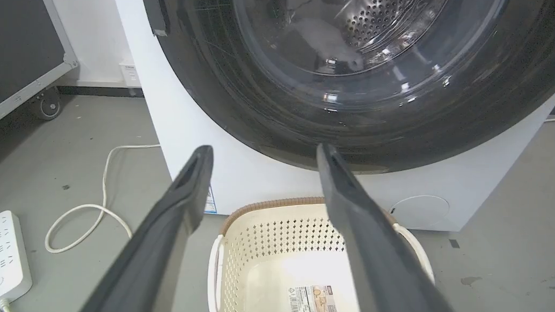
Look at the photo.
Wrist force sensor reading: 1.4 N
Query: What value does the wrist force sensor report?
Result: 1.4 N
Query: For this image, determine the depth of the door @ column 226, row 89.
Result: 34.7 cm.
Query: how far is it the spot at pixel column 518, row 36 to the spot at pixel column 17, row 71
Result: 116.7 cm.
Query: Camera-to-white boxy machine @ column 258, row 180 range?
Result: 50.4 cm.
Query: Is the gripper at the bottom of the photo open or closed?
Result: It is open.
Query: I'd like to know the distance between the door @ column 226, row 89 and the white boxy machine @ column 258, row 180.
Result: 21.0 cm.
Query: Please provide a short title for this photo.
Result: Gripper Before a Front-Loading Washing Machine
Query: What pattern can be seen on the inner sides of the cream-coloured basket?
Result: The inner sides of the basket are covered with rows of small holes.
